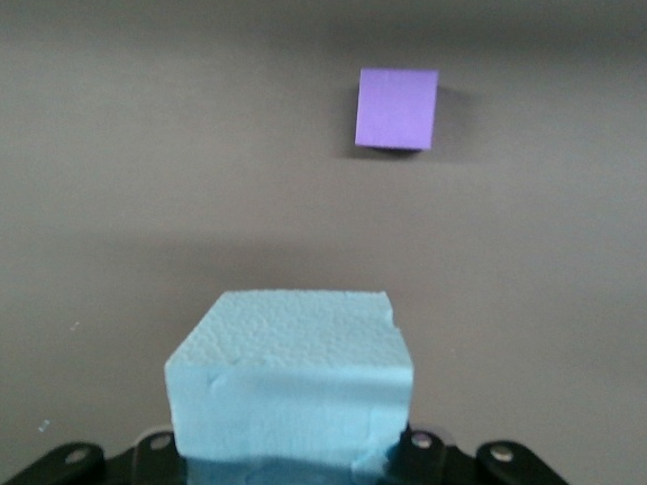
Let me know the depth of the spot at pixel (26, 439). A rough figure will do.
~21 inches.

How far is the spot at pixel (395, 239) from me, looking through this camera? A rough figure will do.
~17 inches.

what's the real distance the spot at pixel (303, 14) to the spot at pixel (149, 291)
A rough figure will do.
~13 inches.

Estimate depth: the spot at pixel (149, 291). A rough figure will do.
~19 inches.

Calculate the distance from the spot at pixel (407, 156) to the spot at pixel (26, 439). A rough figure will do.
~23 inches.

Work out how far the spot at pixel (210, 43) is from the spot at pixel (395, 239). A rough figure will do.
~10 inches.

distance camera the spot at pixel (210, 43)
A rough figure will do.
~16 inches.

How far off is the spot at pixel (303, 14) from whoever took this picture? A rough figure will do.
~16 inches.

